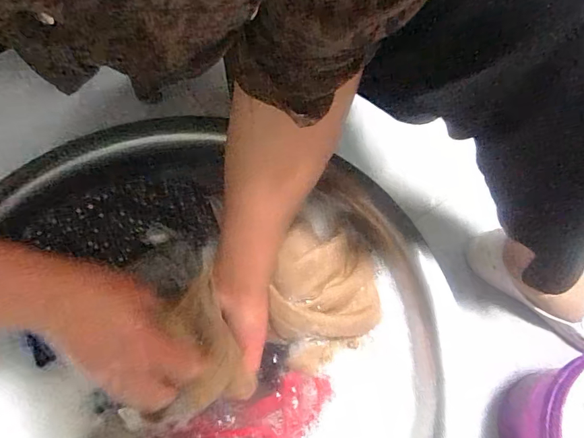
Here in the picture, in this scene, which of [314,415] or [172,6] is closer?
[172,6]

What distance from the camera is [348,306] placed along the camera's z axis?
1.593 ft

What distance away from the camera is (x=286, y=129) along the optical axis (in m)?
0.351

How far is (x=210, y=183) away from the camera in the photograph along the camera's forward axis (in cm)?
49.6

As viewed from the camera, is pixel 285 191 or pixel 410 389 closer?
pixel 285 191

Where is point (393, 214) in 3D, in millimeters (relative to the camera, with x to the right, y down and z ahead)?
(114, -4, 482)

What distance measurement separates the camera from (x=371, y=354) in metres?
0.493

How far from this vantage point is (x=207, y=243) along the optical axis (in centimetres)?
48.7

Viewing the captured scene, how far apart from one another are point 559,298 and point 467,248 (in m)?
0.136

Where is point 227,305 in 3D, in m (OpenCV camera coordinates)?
(-0.068, 0.094, 0.473)

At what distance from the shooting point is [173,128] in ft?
1.635

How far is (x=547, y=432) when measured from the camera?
1.274 feet

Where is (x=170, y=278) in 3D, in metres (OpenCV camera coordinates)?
(-0.123, 0.063, 0.462)

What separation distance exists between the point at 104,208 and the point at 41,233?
58 mm

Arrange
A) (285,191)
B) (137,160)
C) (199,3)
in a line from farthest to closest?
(137,160)
(285,191)
(199,3)

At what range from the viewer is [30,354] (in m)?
0.512

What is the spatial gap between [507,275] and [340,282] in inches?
9.15

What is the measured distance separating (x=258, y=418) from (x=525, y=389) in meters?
0.314

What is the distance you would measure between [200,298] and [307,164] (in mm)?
199

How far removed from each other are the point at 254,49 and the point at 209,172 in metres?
0.221

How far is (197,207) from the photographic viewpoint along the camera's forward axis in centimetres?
49.1

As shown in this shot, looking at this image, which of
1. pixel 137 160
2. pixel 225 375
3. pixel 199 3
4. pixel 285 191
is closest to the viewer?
pixel 199 3

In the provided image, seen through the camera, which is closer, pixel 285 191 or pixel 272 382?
pixel 285 191
